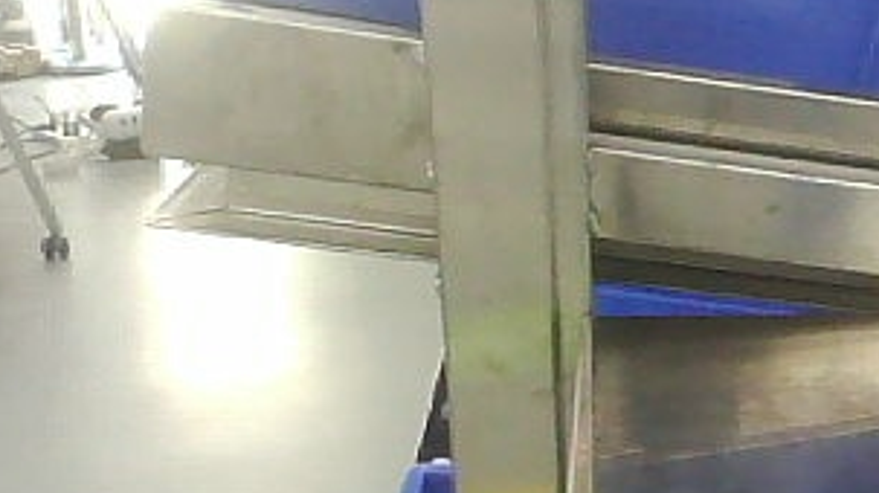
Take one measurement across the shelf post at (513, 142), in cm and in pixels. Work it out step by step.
Actual size ≈ 6.1 cm
Edges: (432, 145), (586, 140)
Size in pixels = √((586 - 432)² + (145 - 140)²) = 154 px
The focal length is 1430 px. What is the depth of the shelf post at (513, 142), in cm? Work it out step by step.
Distance from the camera = focal length × actual size / size in pixels = 1430 × 6.1 / 154 = 56.6 cm
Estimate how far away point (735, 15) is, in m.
0.685
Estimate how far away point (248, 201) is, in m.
0.646
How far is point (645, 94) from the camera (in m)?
0.618
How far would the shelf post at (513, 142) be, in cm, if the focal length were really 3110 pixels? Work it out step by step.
Distance from the camera = focal length × actual size / size in pixels = 3110 × 6.1 / 154 = 123.2 cm
